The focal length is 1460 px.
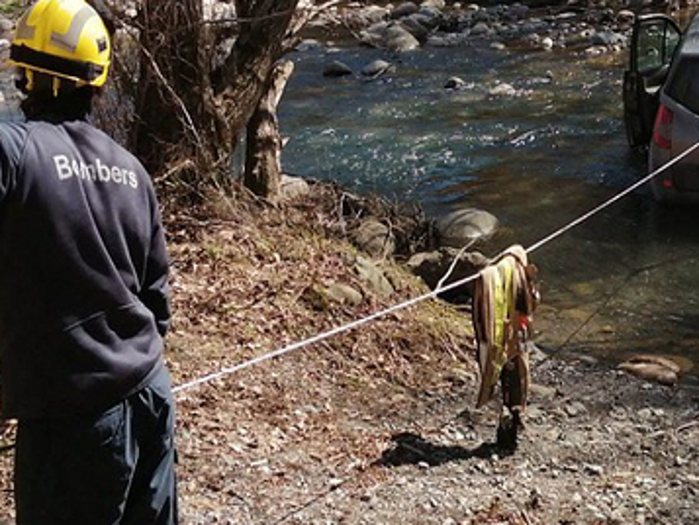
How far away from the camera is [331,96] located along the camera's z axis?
21.3m

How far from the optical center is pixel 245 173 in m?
11.9

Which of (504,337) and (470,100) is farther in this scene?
(470,100)

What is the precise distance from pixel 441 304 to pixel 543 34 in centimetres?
1697

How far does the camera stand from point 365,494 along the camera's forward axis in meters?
7.22

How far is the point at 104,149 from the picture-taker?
13.8 feet

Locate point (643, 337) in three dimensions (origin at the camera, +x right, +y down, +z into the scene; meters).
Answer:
(2.24, 0.57, 11.16)

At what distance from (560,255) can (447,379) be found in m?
4.52

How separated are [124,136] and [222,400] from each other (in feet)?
11.5

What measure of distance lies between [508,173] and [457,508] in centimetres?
1006

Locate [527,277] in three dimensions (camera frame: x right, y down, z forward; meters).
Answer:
(0.97, 0.08, 7.92)

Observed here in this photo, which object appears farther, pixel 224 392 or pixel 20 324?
pixel 224 392

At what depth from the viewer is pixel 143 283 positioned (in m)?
4.40

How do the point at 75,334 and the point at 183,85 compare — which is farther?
the point at 183,85

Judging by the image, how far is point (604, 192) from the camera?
15724 mm

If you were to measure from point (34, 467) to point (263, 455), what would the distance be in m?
3.39

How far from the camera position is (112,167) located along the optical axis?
4193 millimetres

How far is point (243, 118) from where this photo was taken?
37.2 feet

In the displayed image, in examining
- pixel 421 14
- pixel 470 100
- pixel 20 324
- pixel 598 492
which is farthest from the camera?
pixel 421 14

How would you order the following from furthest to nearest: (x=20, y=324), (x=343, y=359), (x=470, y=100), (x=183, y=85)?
(x=470, y=100)
(x=183, y=85)
(x=343, y=359)
(x=20, y=324)

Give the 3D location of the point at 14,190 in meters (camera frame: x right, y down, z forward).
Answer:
(-0.91, -0.19, 3.95)

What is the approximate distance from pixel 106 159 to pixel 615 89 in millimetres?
17856

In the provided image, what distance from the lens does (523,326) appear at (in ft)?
26.2
